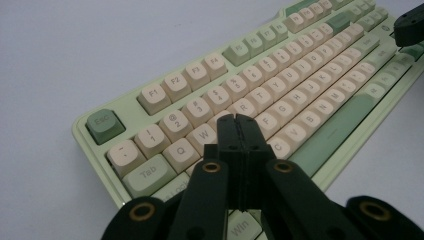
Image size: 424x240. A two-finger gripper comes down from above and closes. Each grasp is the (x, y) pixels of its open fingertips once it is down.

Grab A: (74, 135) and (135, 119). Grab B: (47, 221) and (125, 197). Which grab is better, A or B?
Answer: A

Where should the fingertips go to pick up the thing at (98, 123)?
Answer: [[76, 144], [131, 111]]

